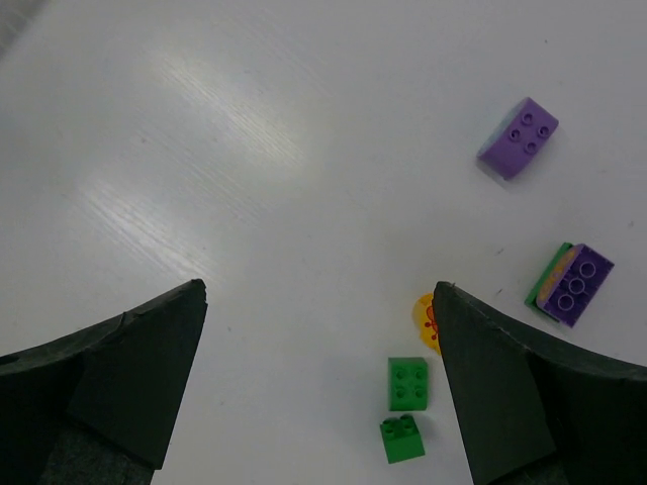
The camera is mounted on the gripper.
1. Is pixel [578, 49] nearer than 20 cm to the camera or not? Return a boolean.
False
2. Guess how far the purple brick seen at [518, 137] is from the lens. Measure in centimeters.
30.9 cm
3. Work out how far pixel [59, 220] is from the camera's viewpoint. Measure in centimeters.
35.3 cm
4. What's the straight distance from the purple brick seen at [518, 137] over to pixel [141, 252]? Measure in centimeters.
33.2 cm
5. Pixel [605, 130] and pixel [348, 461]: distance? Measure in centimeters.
37.5 cm
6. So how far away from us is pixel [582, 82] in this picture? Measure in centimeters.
34.7 cm
